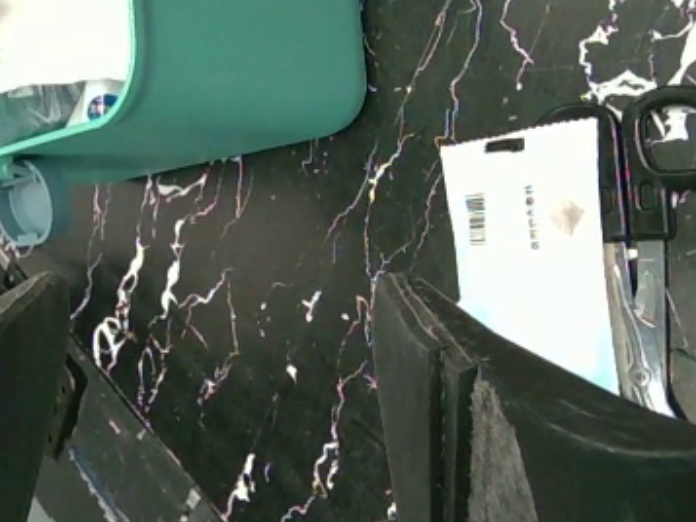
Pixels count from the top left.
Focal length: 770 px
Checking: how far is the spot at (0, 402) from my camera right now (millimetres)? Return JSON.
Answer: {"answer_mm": 102}
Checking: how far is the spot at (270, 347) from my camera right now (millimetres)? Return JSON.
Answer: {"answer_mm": 369}
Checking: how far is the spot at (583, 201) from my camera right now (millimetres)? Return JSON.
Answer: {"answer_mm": 261}
